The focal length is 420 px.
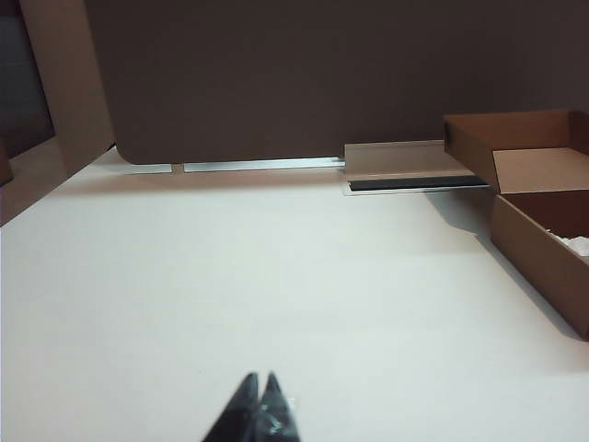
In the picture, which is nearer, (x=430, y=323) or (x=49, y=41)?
(x=430, y=323)

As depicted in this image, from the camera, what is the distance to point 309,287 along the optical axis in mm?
437

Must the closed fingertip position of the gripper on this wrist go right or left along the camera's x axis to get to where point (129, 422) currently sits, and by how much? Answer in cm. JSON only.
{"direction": "left", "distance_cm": 11.3}

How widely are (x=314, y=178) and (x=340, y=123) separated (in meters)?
0.109

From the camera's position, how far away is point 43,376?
340 mm

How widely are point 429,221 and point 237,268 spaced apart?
0.884 ft

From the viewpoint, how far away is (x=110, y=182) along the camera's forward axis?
0.769 m

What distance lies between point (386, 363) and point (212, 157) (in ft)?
1.817

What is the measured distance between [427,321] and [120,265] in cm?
35.0

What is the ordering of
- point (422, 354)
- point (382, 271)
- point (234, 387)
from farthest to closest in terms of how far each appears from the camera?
point (382, 271) > point (422, 354) > point (234, 387)

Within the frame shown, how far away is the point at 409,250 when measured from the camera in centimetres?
50.0

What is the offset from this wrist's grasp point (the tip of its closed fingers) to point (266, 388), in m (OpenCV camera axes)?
(-0.018, 0.088, 0.224)

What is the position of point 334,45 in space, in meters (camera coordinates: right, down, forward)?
(0.053, -0.290, 0.688)

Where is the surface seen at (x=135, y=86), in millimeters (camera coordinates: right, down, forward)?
(-284, -232, 715)

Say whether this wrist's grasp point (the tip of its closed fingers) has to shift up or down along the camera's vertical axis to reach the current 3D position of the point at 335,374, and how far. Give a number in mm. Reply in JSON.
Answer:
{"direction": "down", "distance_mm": 81}

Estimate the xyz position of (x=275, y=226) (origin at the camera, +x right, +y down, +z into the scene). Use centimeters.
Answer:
(-3.7, 0.5, 57.7)

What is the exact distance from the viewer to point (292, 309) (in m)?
0.405

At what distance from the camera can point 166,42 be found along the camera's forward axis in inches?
26.88

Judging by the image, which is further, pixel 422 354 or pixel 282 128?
pixel 282 128

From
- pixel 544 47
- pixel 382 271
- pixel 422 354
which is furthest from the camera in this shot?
pixel 544 47

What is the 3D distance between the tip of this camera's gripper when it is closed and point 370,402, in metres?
0.235

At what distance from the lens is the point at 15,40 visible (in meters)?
1.516

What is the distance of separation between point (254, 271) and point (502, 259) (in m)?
0.280

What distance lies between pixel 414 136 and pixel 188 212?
42.4 centimetres

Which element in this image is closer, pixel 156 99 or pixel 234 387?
pixel 234 387

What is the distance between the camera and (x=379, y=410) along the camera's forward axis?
296 millimetres

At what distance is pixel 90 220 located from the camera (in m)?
0.618
